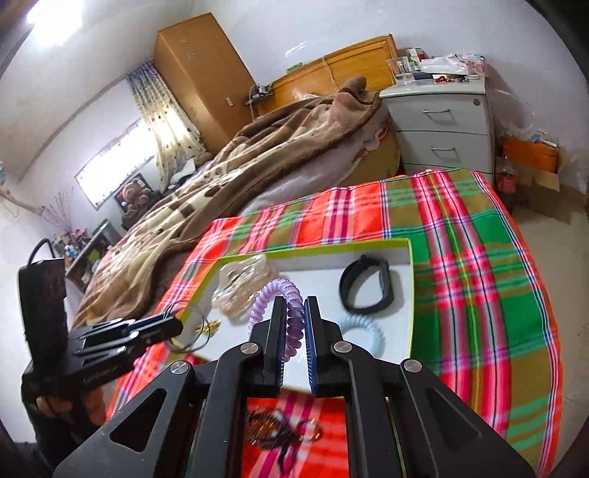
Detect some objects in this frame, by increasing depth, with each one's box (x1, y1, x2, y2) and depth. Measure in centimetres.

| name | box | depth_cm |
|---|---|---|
| light blue spiral bracelet | [333, 314, 385, 358] | 17.0 |
| black wristband | [339, 255, 394, 315] | 22.8 |
| clear plastic bag | [211, 254, 278, 319] | 26.6 |
| white tray | [177, 239, 413, 392] | 27.1 |
| brown patterned blanket | [74, 77, 380, 327] | 102.4 |
| teddy bear | [121, 178, 153, 224] | 190.1 |
| patterned curtain | [127, 61, 206, 192] | 217.3 |

